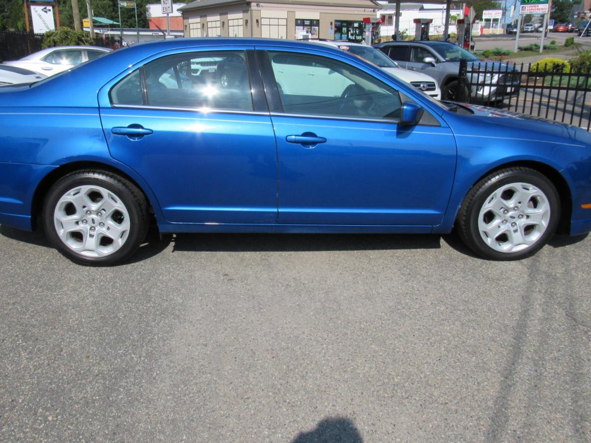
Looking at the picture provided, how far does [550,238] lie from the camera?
15.1 feet

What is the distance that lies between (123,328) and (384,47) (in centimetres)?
1430

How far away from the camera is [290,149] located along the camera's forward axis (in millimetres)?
3808

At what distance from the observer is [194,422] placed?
8.06 ft

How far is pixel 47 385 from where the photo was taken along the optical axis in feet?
8.79

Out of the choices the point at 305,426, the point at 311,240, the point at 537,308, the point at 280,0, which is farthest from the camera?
the point at 280,0

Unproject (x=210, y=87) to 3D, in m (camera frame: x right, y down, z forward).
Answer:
(-0.62, -0.98, 3.88)

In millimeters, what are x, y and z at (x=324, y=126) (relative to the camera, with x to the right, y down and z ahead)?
(207, -679, 3849)

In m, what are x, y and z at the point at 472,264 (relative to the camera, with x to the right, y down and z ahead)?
(1.39, 0.34, 4.24)

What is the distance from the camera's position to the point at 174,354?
2972 millimetres

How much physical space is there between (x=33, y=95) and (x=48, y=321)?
5.60 feet

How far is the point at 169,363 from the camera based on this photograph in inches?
114

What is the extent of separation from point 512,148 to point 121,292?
302 centimetres

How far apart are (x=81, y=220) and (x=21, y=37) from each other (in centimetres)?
1963

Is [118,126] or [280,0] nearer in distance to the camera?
[118,126]

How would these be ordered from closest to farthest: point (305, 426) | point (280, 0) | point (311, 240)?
point (305, 426) < point (311, 240) < point (280, 0)

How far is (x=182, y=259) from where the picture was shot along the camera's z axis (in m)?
4.23

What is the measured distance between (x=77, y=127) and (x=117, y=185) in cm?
49

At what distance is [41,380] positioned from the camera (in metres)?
2.72

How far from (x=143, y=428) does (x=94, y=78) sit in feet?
8.40

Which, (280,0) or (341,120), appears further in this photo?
(280,0)

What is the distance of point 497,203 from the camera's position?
4142 millimetres

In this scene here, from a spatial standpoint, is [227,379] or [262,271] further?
[262,271]
